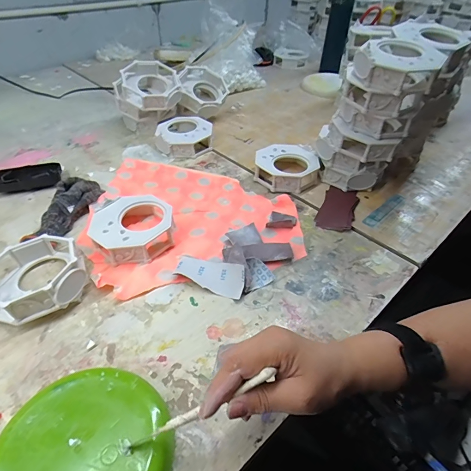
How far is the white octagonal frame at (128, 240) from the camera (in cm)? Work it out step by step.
Opposite edges: (87, 230), (172, 230)
Physical span ≈ 12.6 cm
Apparent span = 172 − 87 = 85 px
Focal length ≈ 340 px
Distance from the camera = focal length × physical span ÷ apparent span = 340 × 12.6 ÷ 85 = 50.4 cm
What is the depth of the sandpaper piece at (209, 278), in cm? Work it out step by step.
Opposite edges: (175, 269), (244, 286)
Physical span ≈ 9.5 cm
Apparent span = √((244 − 175)² + (286 − 269)²) = 71 px
Distance from the camera = focal length × physical span ÷ apparent span = 340 × 9.5 ÷ 71 = 45.5 cm
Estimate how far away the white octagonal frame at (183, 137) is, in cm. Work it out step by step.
Opposite edges: (154, 137), (212, 137)
Physical span ≈ 12.2 cm
Apparent span = 212 − 154 = 58 px
Distance from the camera = focal length × physical span ÷ apparent span = 340 × 12.2 ÷ 58 = 71.5 cm
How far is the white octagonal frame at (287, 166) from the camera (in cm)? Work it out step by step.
Opposite edges: (255, 168), (320, 168)
Physical span ≈ 12.1 cm
Apparent span = 320 − 255 = 65 px
Distance from the camera = focal length × physical span ÷ apparent span = 340 × 12.1 ÷ 65 = 63.3 cm
